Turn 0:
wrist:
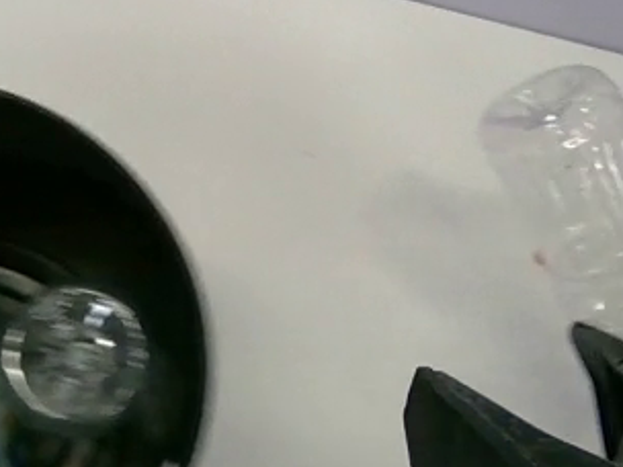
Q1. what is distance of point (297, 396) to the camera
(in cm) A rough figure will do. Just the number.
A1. 54

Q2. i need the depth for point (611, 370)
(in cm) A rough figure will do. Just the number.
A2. 36

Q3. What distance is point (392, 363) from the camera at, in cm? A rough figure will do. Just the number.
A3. 57

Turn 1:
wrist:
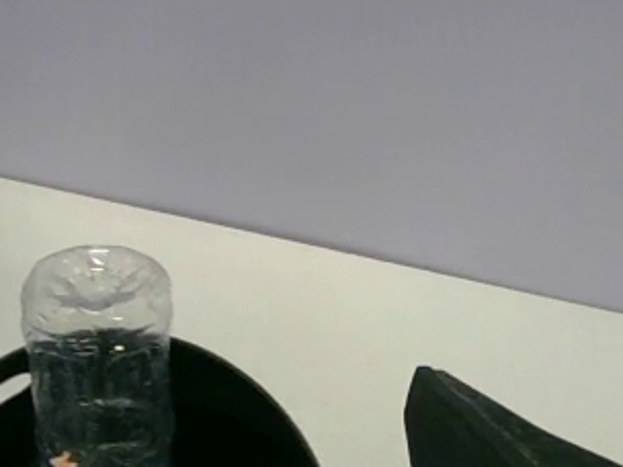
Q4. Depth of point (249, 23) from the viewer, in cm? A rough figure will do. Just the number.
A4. 55

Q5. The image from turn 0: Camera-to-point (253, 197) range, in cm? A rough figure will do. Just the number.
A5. 56

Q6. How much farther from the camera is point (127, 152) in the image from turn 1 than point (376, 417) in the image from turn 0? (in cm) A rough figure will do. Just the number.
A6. 10

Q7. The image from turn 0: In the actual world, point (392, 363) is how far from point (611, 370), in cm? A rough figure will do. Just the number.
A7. 22

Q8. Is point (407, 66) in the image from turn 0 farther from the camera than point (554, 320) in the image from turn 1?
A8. no

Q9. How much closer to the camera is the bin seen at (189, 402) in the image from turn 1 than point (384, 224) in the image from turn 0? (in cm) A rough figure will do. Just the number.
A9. 17

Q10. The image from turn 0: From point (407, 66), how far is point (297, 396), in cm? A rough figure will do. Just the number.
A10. 27

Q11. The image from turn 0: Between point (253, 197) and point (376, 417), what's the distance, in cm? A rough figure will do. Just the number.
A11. 17

